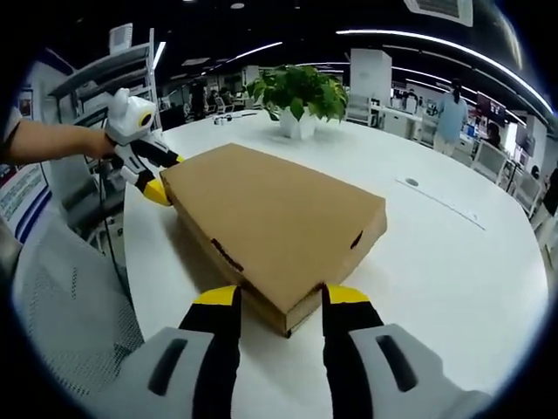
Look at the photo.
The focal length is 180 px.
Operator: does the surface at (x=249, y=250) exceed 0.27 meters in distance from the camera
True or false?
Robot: False.
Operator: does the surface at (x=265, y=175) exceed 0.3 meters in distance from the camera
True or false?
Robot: False.
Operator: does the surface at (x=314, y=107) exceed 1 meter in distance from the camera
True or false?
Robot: False.
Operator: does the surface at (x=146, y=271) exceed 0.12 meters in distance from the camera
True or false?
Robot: True.
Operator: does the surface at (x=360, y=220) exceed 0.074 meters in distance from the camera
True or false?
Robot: True.
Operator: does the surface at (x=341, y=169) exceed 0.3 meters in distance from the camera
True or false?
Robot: True.
